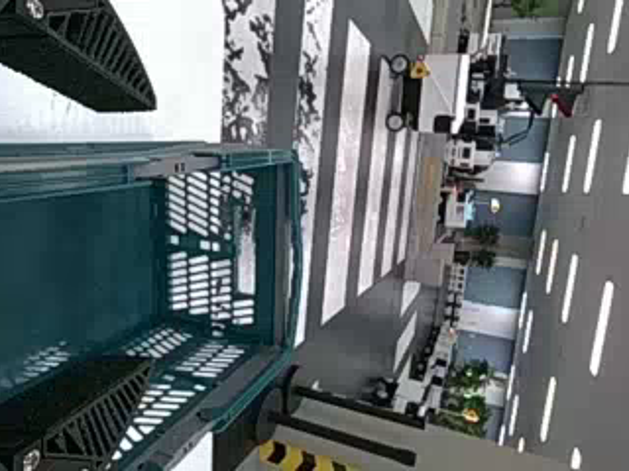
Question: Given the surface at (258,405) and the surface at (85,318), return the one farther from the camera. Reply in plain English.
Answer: Farther: the surface at (258,405)

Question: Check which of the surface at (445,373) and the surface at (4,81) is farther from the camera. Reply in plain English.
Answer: The surface at (445,373) is the farther one.

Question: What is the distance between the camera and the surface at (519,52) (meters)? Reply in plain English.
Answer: Estimated at 12.42 metres.

